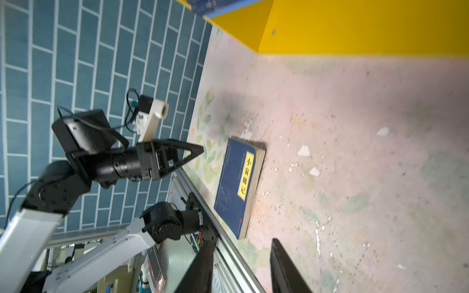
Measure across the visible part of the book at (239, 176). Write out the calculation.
True size ≈ 18.7 cm
Endpoints: (228, 226), (248, 141)
Size in pixels = √((248 − 228)² + (226 − 141)²) = 87 px
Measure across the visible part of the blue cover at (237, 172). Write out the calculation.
True size ≈ 18.1 cm
Endpoints: (226, 223), (244, 142)
Size in pixels = √((244 − 226)² + (223 − 142)²) = 83 px
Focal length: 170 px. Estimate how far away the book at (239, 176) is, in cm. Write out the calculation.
Distance from the camera = focal length × true size / size in pixels = 170 × 18.7 / 87 = 36.5 cm
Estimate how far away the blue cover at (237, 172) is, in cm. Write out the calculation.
Distance from the camera = focal length × true size / size in pixels = 170 × 18.1 / 83 = 37.1 cm
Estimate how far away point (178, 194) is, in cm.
65.5
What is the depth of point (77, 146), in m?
0.262
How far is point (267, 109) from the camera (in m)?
0.338
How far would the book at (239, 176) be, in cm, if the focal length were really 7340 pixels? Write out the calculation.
Distance from the camera = focal length × true size / size in pixels = 7340 × 18.7 / 87 = 1577.7 cm
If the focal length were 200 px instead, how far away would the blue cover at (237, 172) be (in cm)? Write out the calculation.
Distance from the camera = focal length × true size / size in pixels = 200 × 18.1 / 83 = 43.6 cm
